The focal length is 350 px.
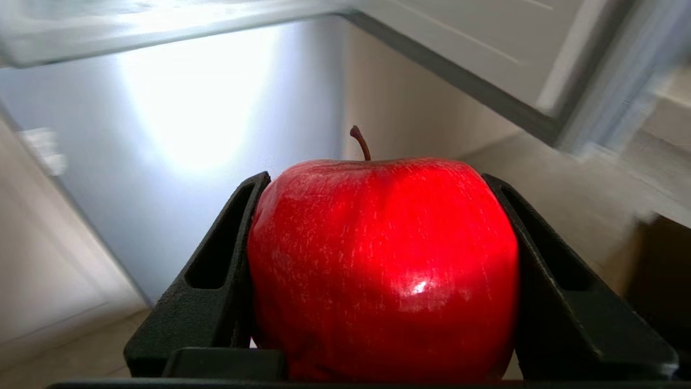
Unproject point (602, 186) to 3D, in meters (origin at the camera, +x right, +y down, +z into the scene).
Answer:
(1.148, -0.036, 1.553)

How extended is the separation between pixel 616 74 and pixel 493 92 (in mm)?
122

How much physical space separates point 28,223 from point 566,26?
984mm

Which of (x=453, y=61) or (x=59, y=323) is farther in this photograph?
(x=59, y=323)

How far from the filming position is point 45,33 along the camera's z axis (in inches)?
14.73

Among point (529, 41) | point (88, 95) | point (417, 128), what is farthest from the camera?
point (417, 128)

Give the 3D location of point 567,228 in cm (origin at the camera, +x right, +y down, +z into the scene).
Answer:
(86.7, 13.6, 135.9)

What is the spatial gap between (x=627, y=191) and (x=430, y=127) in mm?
1015

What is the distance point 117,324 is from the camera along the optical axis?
1021 mm

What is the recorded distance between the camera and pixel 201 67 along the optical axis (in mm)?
641

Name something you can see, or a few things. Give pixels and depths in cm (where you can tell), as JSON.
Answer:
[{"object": "bright red apple", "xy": [383, 265]}, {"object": "drawer", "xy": [108, 32], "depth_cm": 40.1}]

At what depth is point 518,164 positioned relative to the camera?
1.619m

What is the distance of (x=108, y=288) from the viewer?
94.0cm

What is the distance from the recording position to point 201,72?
0.645 meters

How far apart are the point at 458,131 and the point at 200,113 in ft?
3.208

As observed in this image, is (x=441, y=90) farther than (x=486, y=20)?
Yes

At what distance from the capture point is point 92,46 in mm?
402

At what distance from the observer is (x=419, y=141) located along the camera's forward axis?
1277 mm
